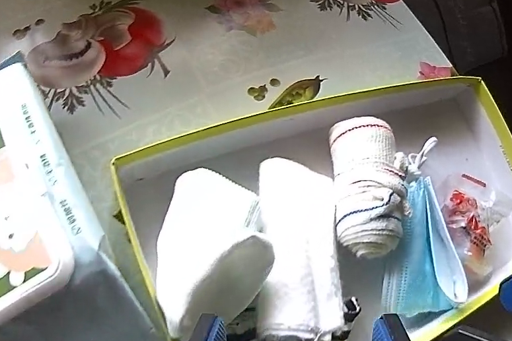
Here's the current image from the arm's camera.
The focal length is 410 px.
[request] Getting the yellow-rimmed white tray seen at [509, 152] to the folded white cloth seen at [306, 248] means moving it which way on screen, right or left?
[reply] left
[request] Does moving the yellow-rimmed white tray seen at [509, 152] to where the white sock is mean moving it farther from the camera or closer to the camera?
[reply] closer
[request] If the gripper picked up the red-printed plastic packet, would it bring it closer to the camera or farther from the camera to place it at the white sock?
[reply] closer
